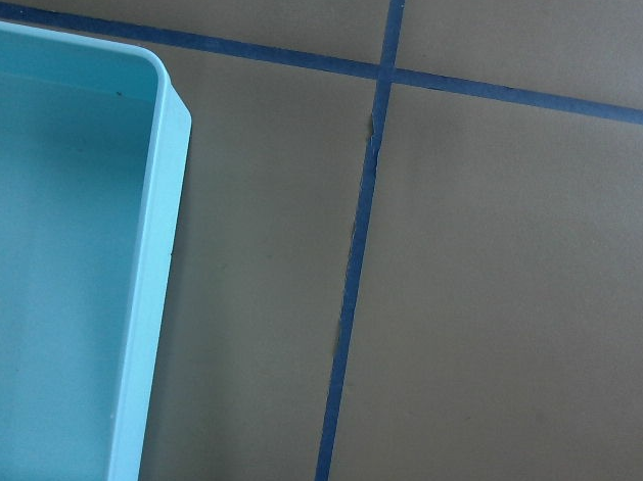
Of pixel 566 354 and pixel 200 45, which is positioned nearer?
pixel 200 45

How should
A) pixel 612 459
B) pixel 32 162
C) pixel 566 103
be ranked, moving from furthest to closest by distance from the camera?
pixel 612 459 > pixel 566 103 > pixel 32 162

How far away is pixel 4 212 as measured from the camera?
1.059 feet

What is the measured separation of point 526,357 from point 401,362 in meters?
0.098

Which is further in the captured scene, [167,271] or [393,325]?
[393,325]

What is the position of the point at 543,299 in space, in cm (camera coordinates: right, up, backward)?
(16.8, -4.5, -35.8)

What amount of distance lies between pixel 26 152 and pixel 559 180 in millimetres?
378

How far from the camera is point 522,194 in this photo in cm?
34.8

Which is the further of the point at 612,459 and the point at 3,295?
the point at 612,459

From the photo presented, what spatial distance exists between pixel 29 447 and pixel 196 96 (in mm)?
278

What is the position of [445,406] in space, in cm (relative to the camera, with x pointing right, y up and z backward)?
(9.4, -12.7, -36.1)

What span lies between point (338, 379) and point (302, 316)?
0.183 ft

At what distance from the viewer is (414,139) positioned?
1.114 ft

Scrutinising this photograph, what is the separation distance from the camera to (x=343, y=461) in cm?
36.1

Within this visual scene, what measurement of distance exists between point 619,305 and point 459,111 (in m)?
0.195

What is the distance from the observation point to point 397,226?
34.5cm

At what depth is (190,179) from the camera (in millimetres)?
333

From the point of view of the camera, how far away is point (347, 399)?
356mm

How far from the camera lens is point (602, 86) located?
344 millimetres

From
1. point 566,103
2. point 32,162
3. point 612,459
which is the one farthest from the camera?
point 612,459

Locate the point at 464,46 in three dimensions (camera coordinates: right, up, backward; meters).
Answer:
(0.102, 0.138, -0.335)

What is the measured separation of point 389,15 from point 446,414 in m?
0.296

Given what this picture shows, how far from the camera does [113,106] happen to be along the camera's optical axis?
320mm
